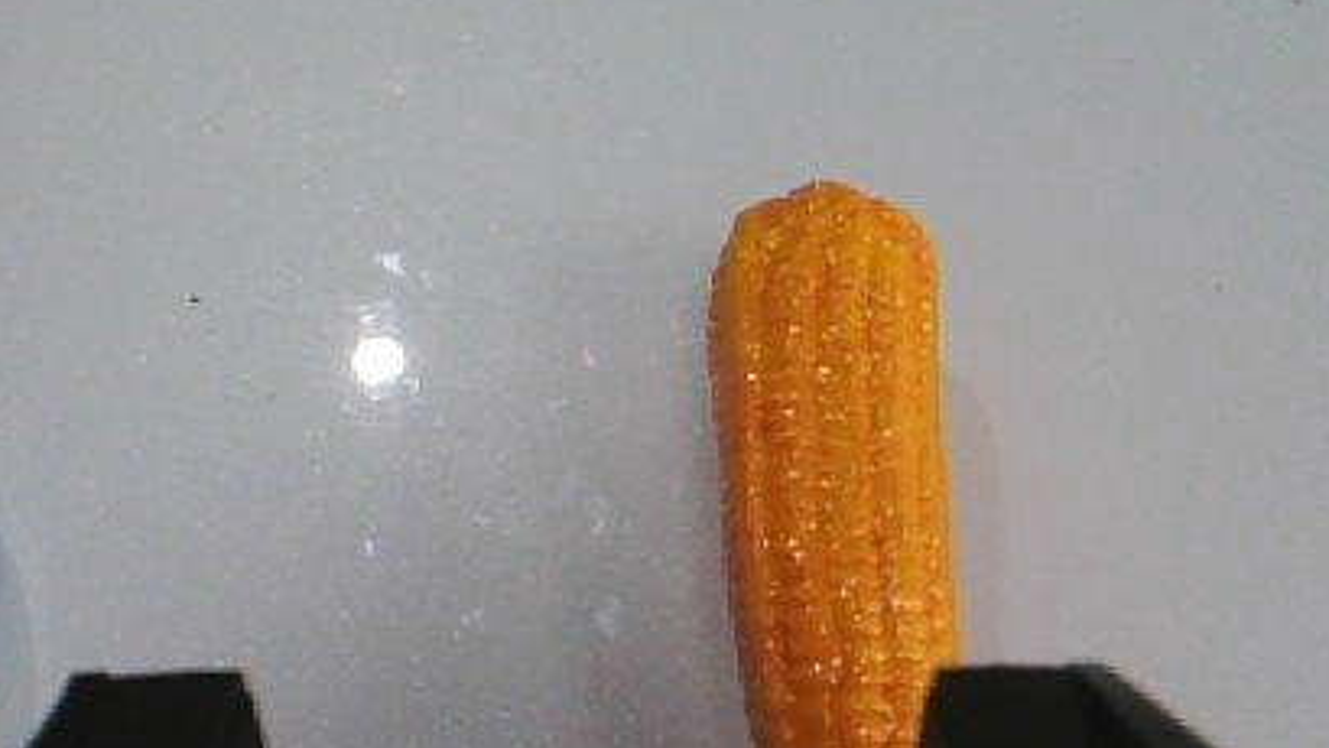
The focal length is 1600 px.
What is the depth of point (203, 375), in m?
0.367
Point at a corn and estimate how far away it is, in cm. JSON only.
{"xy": [826, 281], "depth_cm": 30.8}
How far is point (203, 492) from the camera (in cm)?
35.2
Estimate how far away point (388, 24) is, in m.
0.414
